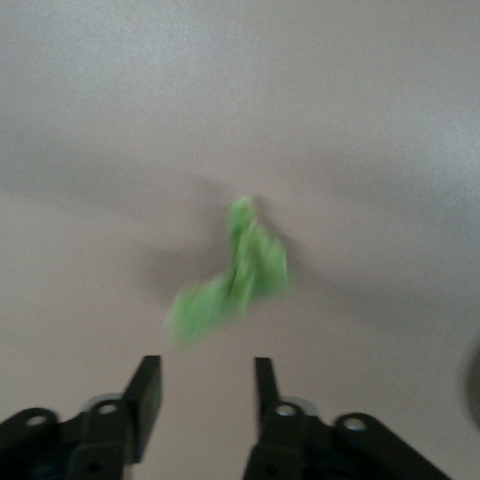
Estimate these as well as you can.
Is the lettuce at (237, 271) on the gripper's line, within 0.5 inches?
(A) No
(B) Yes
A
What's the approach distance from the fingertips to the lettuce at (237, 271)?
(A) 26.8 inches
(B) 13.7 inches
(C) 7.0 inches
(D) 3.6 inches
C
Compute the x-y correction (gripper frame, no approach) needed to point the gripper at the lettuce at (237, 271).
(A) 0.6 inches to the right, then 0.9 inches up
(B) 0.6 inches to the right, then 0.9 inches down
A
